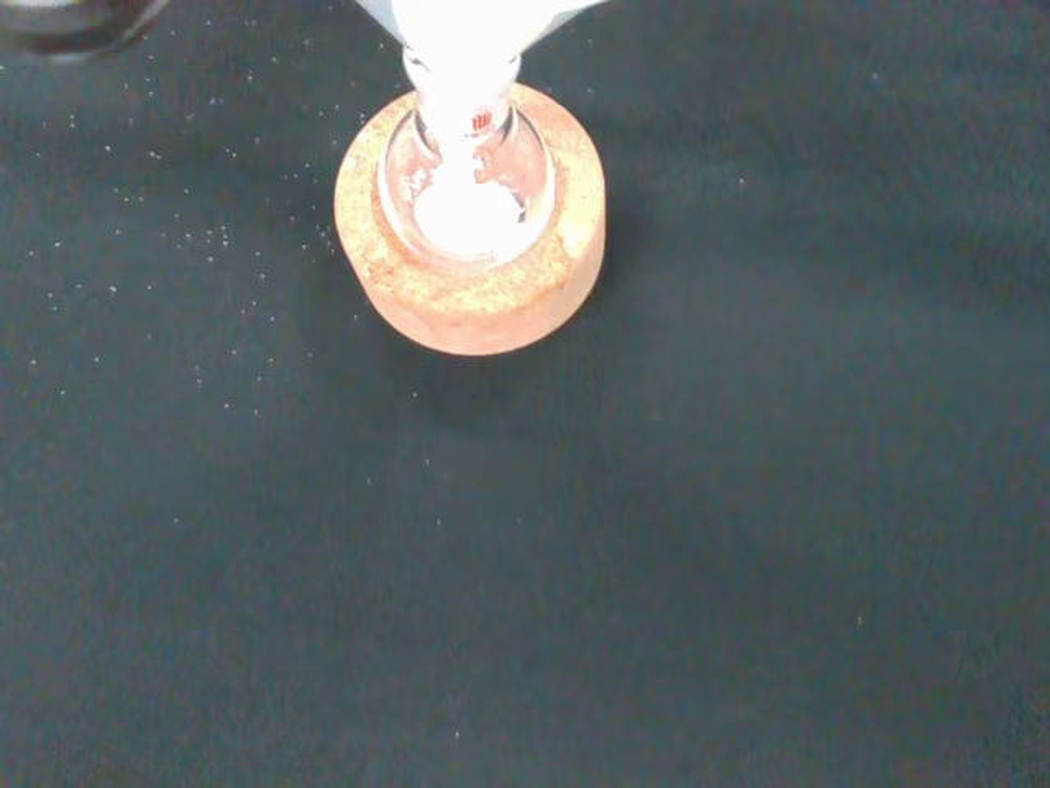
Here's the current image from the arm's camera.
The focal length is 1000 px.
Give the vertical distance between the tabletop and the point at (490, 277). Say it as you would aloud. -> three centimetres
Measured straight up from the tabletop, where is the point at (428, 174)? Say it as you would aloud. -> five centimetres
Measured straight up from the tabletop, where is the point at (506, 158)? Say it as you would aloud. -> five centimetres
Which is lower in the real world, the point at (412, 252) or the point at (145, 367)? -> the point at (145, 367)
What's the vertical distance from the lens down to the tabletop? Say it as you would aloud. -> twenty-eight centimetres
